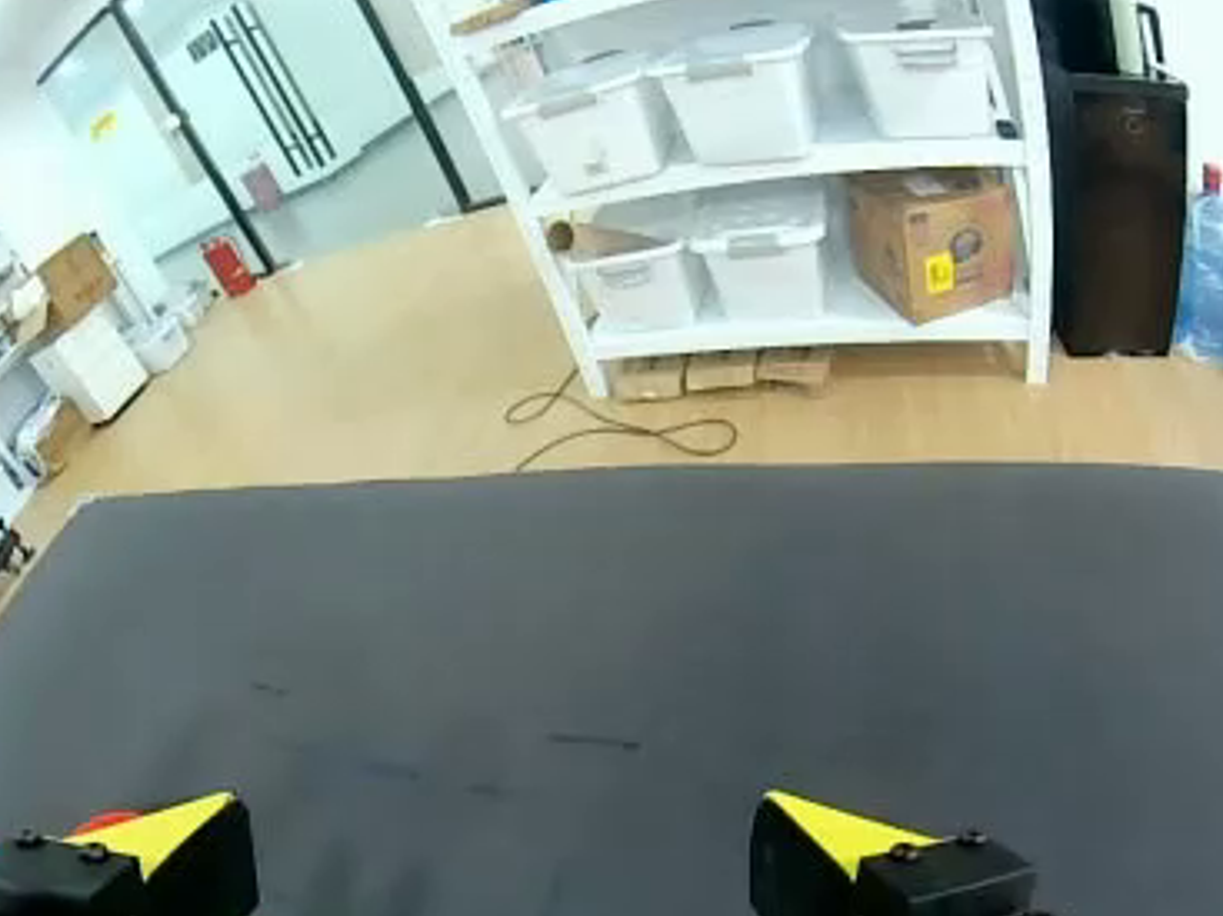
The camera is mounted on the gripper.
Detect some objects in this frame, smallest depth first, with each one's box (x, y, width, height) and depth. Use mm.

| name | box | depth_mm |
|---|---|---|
| white storage bin | [836, 23, 167, 117] | 889 |
| white storage bin | [650, 23, 163, 140] | 1038 |
| white metal shelf | [530, 107, 496, 110] | 1086 |
| cardboard box | [846, 170, 170, 156] | 1116 |
| white storage bin | [503, 53, 163, 140] | 1192 |
| white storage bin | [690, 183, 136, 140] | 1328 |
| white metal shelf | [590, 270, 440, 90] | 1354 |
| cardboard box | [756, 346, 77, 44] | 1470 |
| white storage bin | [567, 207, 133, 126] | 1526 |
| cardboard box | [686, 350, 70, 43] | 1598 |
| cardboard box | [607, 356, 79, 47] | 1760 |
| cardboard box | [37, 233, 80, 93] | 3363 |

